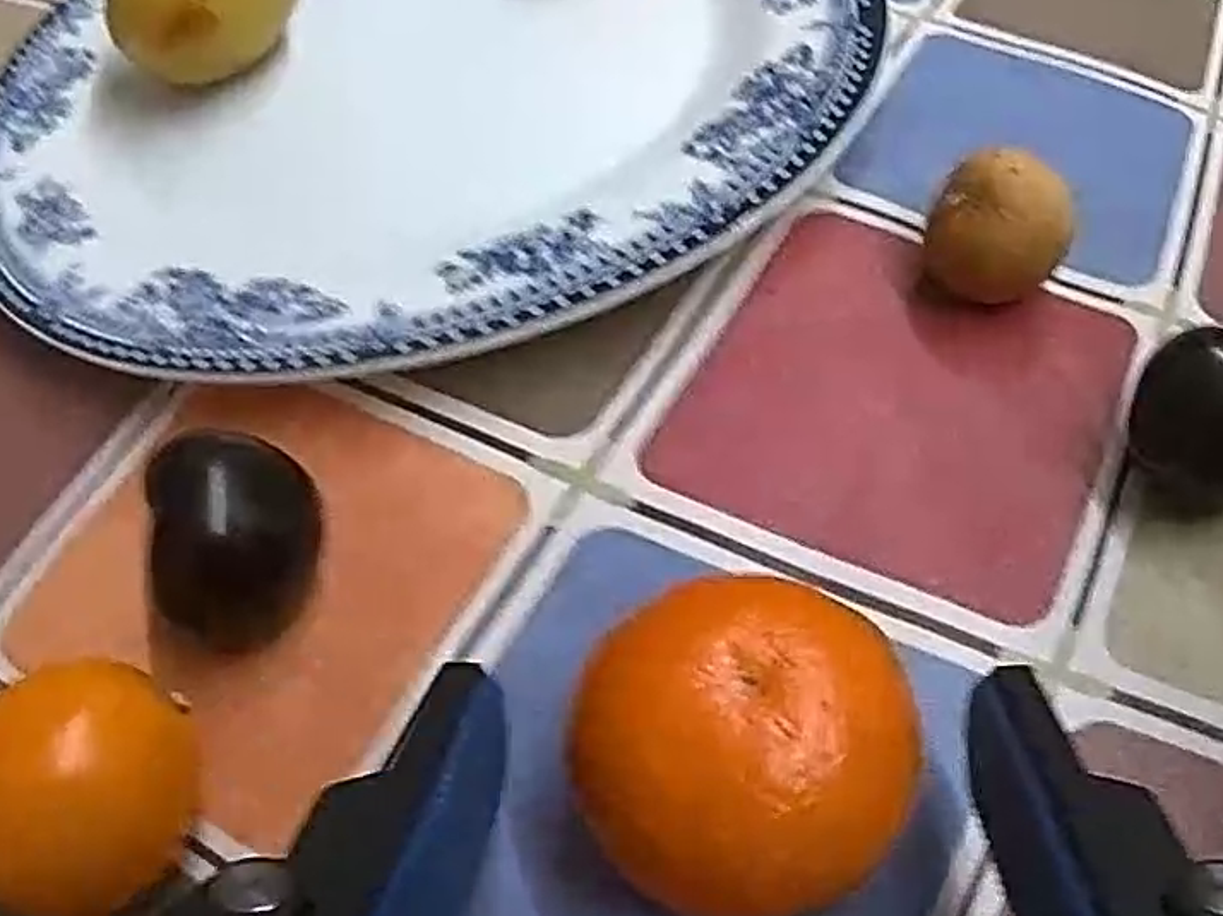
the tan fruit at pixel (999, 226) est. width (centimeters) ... 2.3
